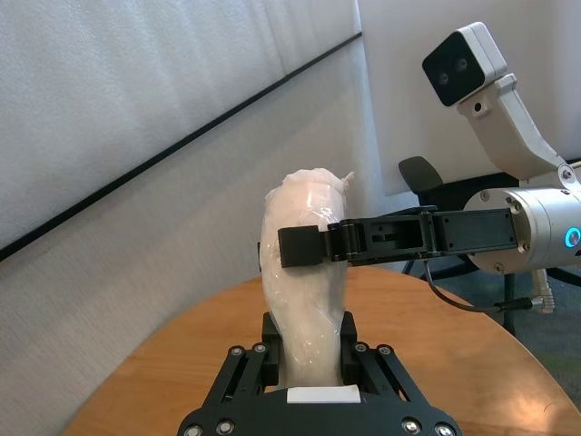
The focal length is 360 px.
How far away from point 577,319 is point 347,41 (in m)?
1.19

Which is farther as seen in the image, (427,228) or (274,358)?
(427,228)

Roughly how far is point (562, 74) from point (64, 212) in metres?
1.15

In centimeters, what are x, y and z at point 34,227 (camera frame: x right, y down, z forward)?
(-31.1, 0.7, 43.5)

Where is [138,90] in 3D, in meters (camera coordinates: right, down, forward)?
(-0.222, -0.197, 0.531)

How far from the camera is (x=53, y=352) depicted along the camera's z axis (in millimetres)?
478

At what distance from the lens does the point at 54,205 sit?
1.484 feet

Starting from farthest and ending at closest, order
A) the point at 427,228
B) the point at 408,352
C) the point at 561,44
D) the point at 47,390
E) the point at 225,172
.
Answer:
the point at 561,44, the point at 225,172, the point at 47,390, the point at 408,352, the point at 427,228

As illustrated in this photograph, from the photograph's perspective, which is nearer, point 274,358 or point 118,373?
point 274,358

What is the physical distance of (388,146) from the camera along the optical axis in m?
1.21

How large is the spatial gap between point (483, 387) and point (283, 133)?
2.137ft

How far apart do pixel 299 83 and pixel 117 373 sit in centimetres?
72.6

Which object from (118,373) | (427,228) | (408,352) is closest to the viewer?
(427,228)

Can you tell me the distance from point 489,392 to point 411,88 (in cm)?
95.5

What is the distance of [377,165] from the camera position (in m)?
1.30

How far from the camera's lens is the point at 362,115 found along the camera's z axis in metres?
1.18

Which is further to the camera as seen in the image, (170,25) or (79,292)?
(170,25)

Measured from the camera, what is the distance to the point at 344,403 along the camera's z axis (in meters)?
0.10

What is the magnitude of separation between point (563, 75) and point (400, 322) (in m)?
0.88

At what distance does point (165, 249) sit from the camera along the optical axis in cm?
61.0

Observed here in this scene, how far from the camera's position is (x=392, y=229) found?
0.540ft

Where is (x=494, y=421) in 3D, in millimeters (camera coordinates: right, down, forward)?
(192, 184, 325)

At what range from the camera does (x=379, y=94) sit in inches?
44.95
